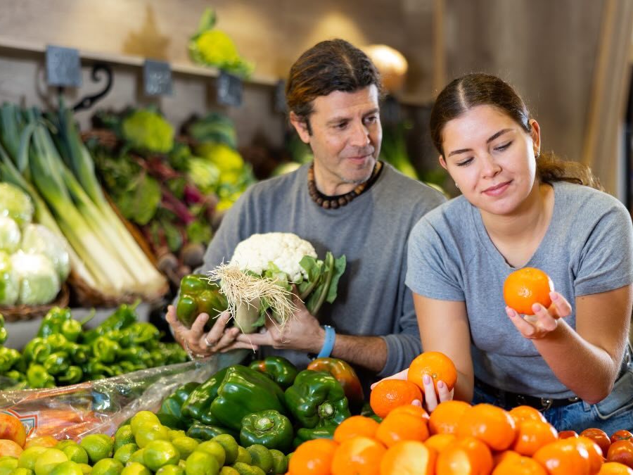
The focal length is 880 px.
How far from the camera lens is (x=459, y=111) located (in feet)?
6.22

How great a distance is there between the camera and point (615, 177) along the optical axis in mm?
5439

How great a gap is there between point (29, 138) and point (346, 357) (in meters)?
1.73

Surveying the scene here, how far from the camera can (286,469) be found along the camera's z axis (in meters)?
1.83

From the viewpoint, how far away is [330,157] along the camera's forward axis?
251cm

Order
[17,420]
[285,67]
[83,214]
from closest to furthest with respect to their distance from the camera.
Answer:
[17,420]
[83,214]
[285,67]

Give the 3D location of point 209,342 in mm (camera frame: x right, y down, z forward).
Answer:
(-277, 271, 2277)

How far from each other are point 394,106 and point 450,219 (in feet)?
9.13

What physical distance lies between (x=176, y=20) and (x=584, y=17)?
8.26 ft

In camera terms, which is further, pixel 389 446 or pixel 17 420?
pixel 17 420

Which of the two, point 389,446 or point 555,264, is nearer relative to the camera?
point 389,446

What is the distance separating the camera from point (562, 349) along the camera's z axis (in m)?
1.70

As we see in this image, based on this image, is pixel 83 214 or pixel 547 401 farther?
pixel 83 214

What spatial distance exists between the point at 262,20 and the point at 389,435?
364 cm

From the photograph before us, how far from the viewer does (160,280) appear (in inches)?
138

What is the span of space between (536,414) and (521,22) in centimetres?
444

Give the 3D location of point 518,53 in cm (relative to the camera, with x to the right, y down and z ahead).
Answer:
(127, -117, 551)

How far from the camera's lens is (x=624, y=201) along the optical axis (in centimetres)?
563

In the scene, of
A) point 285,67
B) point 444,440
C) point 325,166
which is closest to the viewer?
point 444,440

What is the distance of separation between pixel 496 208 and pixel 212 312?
820 mm

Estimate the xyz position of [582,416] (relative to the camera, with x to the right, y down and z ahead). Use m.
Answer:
(0.65, 0.43, 2.11)

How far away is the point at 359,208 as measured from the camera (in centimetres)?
259

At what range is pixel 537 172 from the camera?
2.11m
